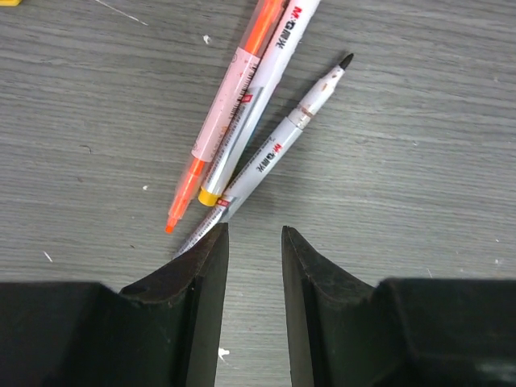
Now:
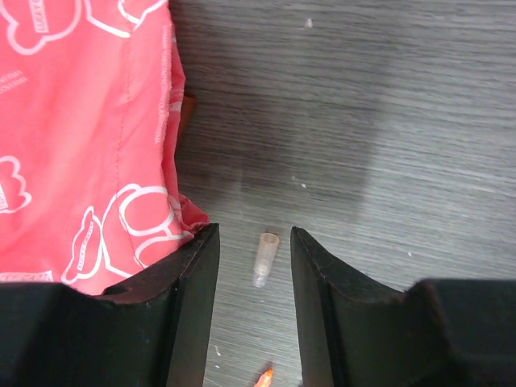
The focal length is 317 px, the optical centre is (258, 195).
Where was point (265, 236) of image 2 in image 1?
out of view
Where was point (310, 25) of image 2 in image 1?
out of view
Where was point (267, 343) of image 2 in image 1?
out of view
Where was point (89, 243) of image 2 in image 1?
out of view
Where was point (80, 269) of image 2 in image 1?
out of view
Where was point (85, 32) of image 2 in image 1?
out of view
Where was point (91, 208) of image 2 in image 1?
out of view
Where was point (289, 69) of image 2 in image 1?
out of view
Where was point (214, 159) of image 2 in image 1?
out of view
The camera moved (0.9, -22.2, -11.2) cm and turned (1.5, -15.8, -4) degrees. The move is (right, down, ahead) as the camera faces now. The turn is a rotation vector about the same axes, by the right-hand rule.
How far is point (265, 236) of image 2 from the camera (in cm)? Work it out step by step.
Same point in image 1: out of view, so can't triangulate
Depth by eye ≈ 17.1 cm
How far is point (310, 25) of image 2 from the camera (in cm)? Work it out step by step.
Same point in image 1: out of view, so can't triangulate
Depth by eye ≈ 12.5 cm
